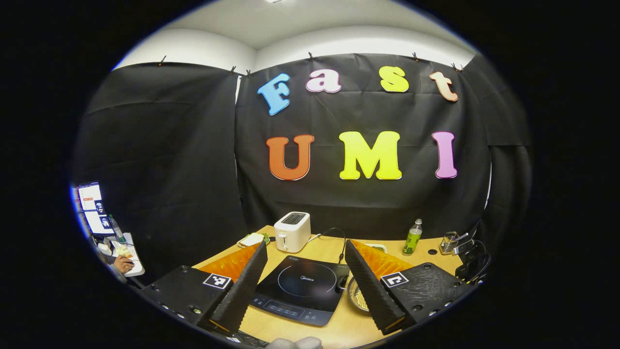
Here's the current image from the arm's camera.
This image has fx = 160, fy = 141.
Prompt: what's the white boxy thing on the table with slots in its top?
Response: It's a toaster.

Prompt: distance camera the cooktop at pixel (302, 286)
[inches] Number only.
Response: 13.9

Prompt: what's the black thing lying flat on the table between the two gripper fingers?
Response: It's a portable induction cooktop.

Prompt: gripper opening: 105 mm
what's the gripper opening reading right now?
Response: The gripper opening reads 105 mm.

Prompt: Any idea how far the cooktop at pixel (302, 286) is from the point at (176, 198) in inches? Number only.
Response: 30.7

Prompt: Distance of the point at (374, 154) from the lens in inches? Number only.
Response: 28.5

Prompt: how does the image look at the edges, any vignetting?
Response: Fisheye view with black corners.

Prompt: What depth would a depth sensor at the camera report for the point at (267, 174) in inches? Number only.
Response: 36.1

